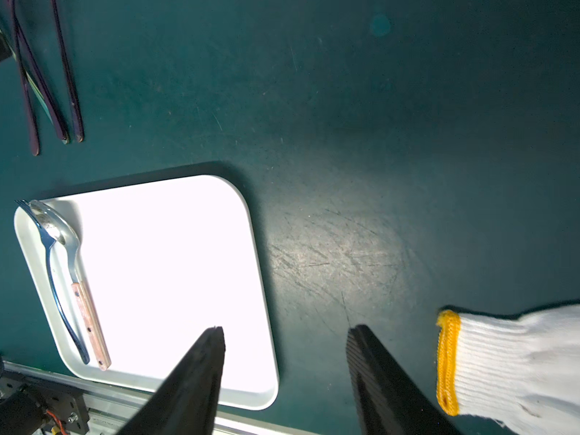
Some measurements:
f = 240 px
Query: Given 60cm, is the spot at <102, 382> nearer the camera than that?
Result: Yes.
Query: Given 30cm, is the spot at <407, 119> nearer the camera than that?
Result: Yes.
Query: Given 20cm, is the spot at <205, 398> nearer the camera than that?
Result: Yes.
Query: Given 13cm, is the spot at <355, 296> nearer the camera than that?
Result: No.
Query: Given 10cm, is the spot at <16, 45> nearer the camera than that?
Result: No.
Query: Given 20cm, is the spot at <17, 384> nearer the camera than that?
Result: No.
